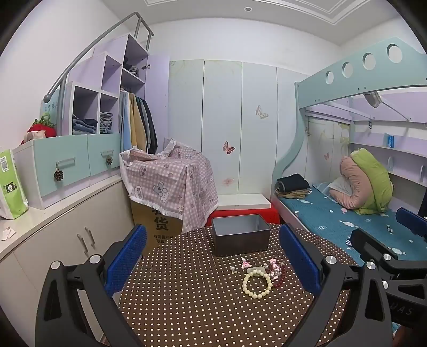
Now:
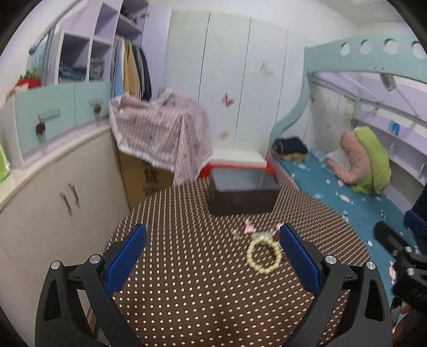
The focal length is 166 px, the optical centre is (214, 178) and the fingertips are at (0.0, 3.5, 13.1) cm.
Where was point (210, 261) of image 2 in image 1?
[212, 291]
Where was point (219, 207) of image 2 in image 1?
[220, 248]
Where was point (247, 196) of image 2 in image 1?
[244, 237]
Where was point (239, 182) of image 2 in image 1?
[237, 227]
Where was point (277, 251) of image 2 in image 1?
[268, 280]
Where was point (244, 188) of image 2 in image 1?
[242, 231]
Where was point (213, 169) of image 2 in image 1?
[214, 218]
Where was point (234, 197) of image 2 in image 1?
[233, 239]
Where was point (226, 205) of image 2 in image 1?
[227, 246]
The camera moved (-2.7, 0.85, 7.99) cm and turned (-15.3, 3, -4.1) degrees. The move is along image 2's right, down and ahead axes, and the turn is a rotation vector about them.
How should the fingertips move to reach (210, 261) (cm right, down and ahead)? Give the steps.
Same point in image 1: (212, 291)
Lens distortion: too large to triangulate
Estimated depth ≈ 25.0 cm
Right of the camera ≈ -0.7 cm
Down from the camera ≈ 13.7 cm
From the fingertips = (right, down, depth) − fingertips = (-0.7, 13.7, 25.0) − (0.0, 3.5, 13.1) = (-0.7, 10.2, 11.9) cm
If I closed now, would that point be between the fingertips? no
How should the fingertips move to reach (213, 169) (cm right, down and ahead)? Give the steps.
Same point in image 1: (214, 218)
Lens distortion: small
Corrected for the turn = (214, 218) rotated by (15.3, -3, 4.1) degrees = (204, 173)
Shift in x = 204 − 213 = -9 px, too small to triangulate
Estimated depth ≈ 39.3 cm
Right of the camera = (x − centre x) × depth ÷ focal length = (213 − 214) × 39.3 ÷ 166 = -0.2 cm
Down from the camera = (y − centre y) × depth ÷ focal length = (169 − 178) × 39.3 ÷ 166 = -2.1 cm
From the fingertips = (right, down, depth) − fingertips = (-0.2, -2.1, 39.3) − (0.0, 3.5, 13.1) = (-0.2, -5.6, 26.2) cm
If I closed now, would that point be between the fingertips? no
